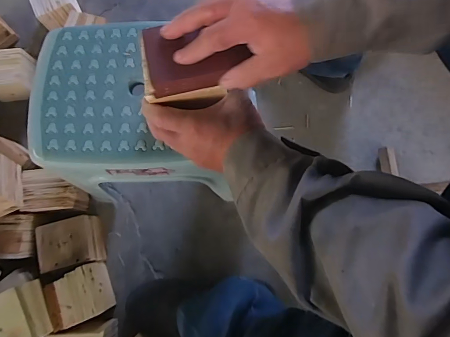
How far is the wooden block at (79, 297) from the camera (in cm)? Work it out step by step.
Edges: (47, 308), (111, 283)
Physical size ≈ 12.6 cm
Size in pixels = √((111 − 47)² + (308 − 283)²) = 69 px
Focal length ≈ 350 px
Depth = focal length × physical size ÷ size in pixels = 350 × 12.6 ÷ 69 = 63.9 cm
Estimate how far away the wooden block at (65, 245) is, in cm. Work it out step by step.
Edges: (36, 250), (103, 236)
Physical size ≈ 13.5 cm
Size in pixels = √((103 − 36)² + (250 − 236)²) = 68 px
Depth = focal length × physical size ÷ size in pixels = 350 × 13.5 ÷ 68 = 69.5 cm
